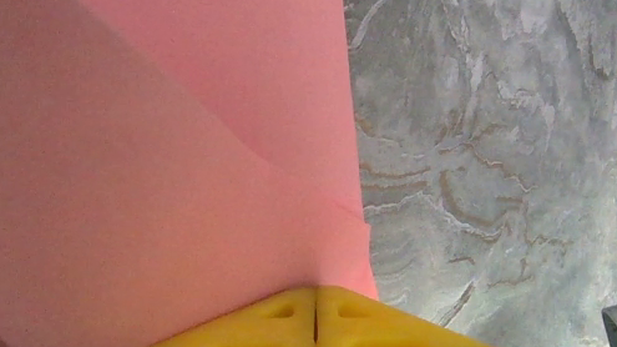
**Question:** Could you estimate how far the creased salmon-pink paper sheet seen at (x=90, y=215) is from the fingertips of the gripper?
**Answer:** 5.0 centimeters

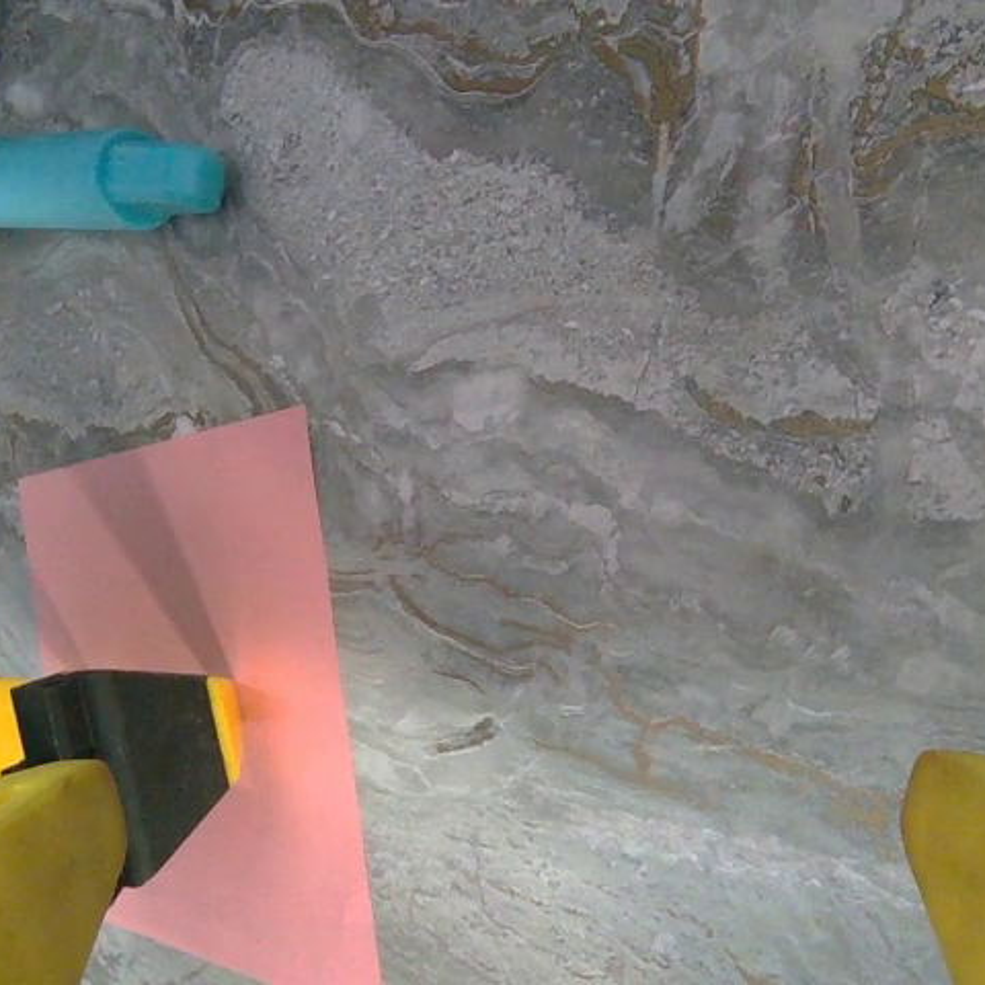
**Question:** Could you estimate how far the pink paper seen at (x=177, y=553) is from the fingertips of the gripper?
**Answer:** 23.6 centimeters

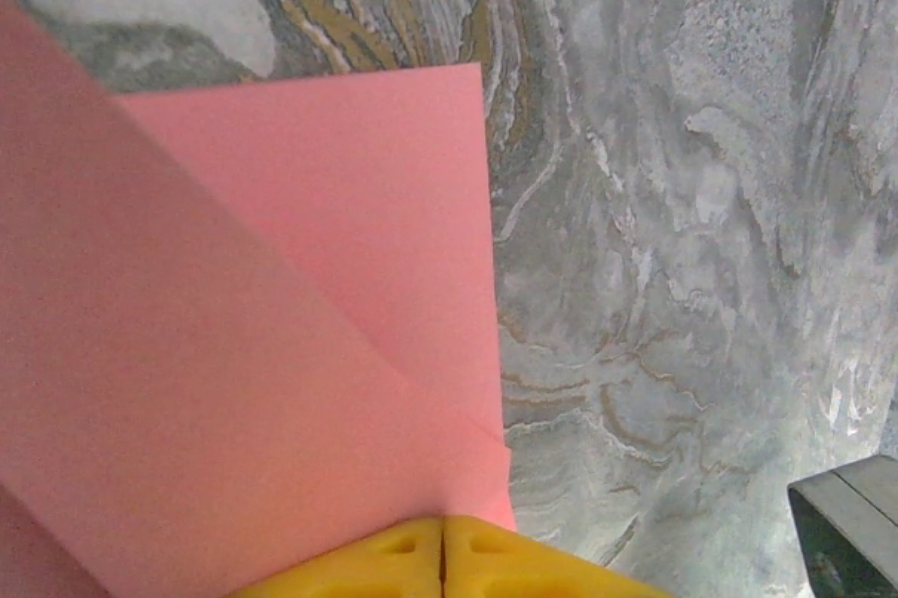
**Question:** Could you estimate how far the creased salmon-pink paper sheet seen at (x=220, y=373) is from the fingertips of the gripper?
**Answer:** 5.0 centimeters

